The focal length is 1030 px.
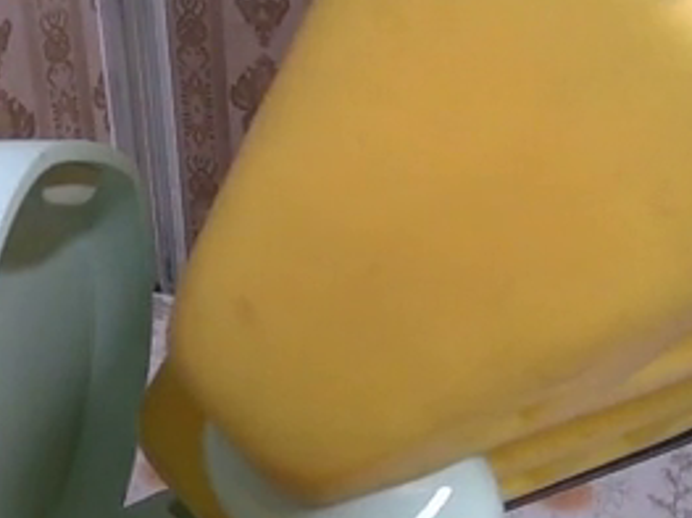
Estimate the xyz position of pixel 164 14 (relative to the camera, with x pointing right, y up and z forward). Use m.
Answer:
(-0.149, 0.199, 0.841)

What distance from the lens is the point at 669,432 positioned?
3.49 inches

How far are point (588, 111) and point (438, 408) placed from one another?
0.017m

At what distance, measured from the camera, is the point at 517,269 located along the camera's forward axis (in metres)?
0.053

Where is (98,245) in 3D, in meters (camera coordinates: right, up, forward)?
(-0.023, 0.001, 0.093)

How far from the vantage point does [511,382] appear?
0.177 feet

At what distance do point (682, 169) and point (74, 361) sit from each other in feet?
0.199

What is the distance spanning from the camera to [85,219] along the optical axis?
0.295ft

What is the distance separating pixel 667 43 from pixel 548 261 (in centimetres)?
1.2

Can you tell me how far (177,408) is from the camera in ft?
0.232

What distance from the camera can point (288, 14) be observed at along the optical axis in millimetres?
800

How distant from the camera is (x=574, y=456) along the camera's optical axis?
8.1 centimetres

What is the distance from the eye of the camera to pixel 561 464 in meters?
0.082

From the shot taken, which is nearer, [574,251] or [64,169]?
[574,251]

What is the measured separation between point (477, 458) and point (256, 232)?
0.068 feet

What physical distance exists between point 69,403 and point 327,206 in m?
0.047

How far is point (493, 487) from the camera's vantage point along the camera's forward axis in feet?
0.221

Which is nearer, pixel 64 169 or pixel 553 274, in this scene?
pixel 553 274

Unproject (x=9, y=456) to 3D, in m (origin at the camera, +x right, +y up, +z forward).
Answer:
(-0.028, -0.017, 0.083)
